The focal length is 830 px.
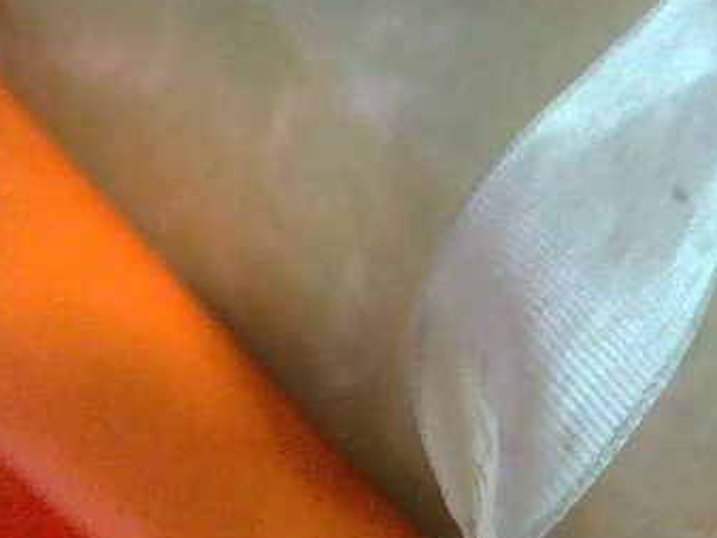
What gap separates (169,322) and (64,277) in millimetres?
26

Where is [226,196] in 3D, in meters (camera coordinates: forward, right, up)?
(0.210, -0.032, 0.018)

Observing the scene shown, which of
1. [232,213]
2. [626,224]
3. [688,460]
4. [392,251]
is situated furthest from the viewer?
[232,213]

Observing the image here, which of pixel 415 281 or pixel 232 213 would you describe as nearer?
pixel 415 281

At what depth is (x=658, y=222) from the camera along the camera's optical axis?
12.9cm

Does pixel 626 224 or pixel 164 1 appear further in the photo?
pixel 164 1

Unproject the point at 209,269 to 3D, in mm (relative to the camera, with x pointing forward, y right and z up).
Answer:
(230, -39, 0)

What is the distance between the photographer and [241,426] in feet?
0.674

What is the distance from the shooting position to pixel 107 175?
0.776 ft

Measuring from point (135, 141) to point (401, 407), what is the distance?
96 millimetres

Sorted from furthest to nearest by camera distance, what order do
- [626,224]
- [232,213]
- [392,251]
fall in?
[232,213] > [392,251] > [626,224]

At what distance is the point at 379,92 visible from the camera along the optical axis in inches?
6.49

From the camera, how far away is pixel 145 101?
210mm

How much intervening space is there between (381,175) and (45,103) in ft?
0.365

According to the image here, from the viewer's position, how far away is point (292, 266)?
20.8 centimetres

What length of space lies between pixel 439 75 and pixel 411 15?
0.039 ft

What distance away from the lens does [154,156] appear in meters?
0.219

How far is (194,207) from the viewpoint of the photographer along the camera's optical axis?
220mm

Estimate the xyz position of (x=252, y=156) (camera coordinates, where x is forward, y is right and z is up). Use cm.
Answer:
(19.7, -2.4, 2.6)

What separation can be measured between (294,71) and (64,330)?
8.0 centimetres

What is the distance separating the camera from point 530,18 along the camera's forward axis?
137 mm

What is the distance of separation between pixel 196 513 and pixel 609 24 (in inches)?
5.51

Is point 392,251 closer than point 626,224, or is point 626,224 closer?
point 626,224
